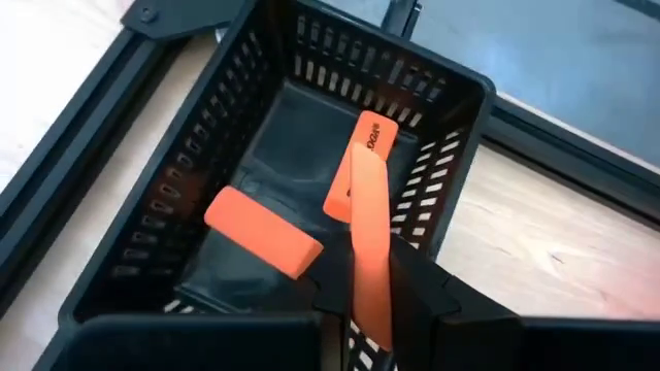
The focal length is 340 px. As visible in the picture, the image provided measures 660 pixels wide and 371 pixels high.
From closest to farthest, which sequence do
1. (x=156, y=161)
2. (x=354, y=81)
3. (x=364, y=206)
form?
1. (x=364, y=206)
2. (x=156, y=161)
3. (x=354, y=81)

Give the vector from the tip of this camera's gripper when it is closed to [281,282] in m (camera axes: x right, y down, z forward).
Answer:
(-0.036, 0.029, 0.059)

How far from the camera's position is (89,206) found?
0.171 meters

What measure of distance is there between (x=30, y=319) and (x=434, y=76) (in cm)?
22.1

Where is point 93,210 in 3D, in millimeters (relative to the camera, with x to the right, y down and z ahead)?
(-124, 11, 171)

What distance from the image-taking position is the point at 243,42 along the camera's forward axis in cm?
14.3

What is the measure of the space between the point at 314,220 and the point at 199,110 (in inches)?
3.05

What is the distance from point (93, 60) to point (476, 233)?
0.235 metres

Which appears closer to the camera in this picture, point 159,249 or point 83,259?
point 159,249

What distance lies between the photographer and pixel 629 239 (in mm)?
189

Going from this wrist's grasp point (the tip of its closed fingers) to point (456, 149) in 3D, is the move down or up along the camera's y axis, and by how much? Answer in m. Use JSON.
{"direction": "up", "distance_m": 0.036}

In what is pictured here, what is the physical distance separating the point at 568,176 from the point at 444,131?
0.084 m

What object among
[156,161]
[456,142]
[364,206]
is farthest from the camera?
[456,142]

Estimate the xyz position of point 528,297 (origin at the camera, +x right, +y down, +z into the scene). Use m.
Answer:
(0.106, 0.059, 0.179)

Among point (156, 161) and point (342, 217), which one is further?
point (342, 217)

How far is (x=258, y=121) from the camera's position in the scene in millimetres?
180

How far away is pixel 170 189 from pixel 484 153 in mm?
165

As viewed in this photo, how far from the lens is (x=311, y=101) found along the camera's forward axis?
18.7 cm

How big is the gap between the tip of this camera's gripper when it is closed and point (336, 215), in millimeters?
64

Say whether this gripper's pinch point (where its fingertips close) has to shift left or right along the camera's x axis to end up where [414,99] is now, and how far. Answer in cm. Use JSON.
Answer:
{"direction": "right", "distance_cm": 3.0}

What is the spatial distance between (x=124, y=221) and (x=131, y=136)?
0.263ft

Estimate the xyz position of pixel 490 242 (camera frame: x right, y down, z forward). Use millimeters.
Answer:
(86, 30, 183)

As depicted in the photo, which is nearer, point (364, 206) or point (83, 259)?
point (364, 206)

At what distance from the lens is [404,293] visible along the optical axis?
7.3 centimetres

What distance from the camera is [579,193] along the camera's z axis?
19.2 centimetres

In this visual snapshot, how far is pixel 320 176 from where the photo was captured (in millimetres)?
180

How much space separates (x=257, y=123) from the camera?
0.179 meters
